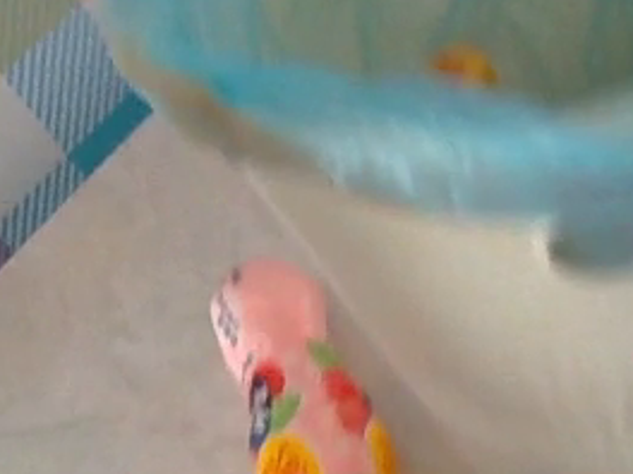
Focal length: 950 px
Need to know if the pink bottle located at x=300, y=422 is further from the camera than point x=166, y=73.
Yes

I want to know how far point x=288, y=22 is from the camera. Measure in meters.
About 0.359 m

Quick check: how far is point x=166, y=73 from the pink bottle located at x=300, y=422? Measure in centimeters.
About 24.5 cm

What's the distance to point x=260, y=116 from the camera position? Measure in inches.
About 8.9 in

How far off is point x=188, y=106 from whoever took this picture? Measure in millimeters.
About 245 mm

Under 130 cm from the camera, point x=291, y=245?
Yes

